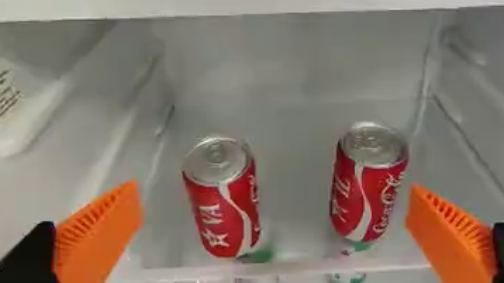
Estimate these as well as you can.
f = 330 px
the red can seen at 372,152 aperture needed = 51 mm
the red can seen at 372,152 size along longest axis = 111 mm
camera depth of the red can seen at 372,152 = 264 mm
